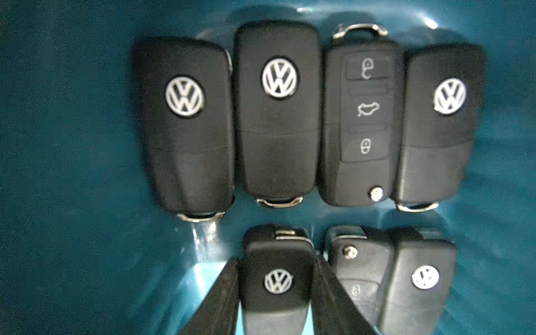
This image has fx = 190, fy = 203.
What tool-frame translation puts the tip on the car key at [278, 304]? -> right: 0.3 cm; down: 0.6 cm; back: 1.3 cm
